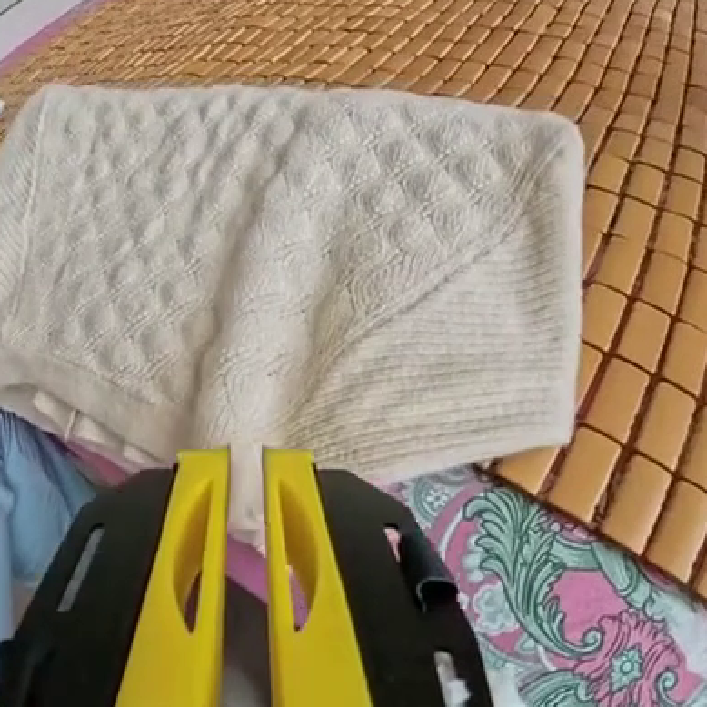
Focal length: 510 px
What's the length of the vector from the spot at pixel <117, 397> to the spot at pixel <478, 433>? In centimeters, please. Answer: Approximately 20.9 centimeters.
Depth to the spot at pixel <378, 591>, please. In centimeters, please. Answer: Approximately 7.7 centimeters.
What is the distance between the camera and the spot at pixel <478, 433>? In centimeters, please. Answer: Approximately 21.2 centimeters.
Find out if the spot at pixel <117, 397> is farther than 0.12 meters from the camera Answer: Yes.
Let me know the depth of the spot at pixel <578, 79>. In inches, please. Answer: Approximately 17.0 inches.
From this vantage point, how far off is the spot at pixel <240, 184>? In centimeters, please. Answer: Approximately 31.7 centimeters.
